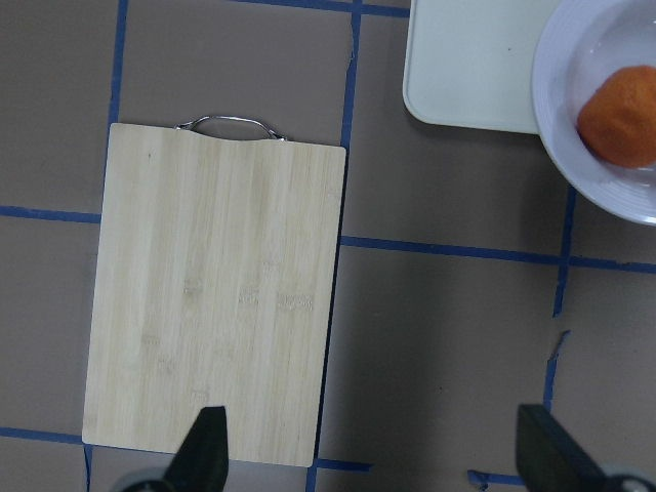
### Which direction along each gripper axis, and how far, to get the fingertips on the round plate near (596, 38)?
Right by 0.218 m / up by 0.212 m / forward by 0.272 m.

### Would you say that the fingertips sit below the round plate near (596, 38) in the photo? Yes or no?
Yes.

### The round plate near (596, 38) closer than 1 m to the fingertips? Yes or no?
Yes.

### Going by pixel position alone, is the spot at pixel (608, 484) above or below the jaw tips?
Below.

